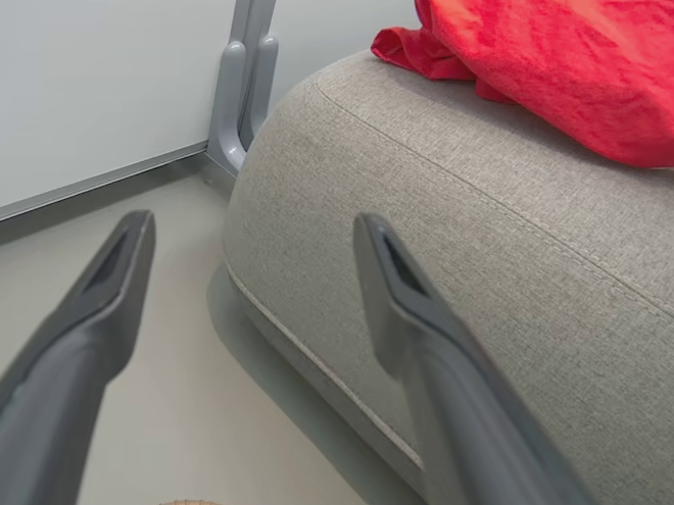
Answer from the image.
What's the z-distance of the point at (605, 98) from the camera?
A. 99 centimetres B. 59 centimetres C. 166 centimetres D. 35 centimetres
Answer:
D
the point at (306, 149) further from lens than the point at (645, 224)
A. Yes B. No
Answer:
A
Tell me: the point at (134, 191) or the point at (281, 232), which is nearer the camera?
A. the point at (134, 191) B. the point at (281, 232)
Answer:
B
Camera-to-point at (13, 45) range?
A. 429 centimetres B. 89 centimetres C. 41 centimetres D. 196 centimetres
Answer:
C
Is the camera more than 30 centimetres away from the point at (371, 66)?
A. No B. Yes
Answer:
B
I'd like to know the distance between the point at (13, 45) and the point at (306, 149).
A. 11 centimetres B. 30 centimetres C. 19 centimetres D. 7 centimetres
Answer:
B
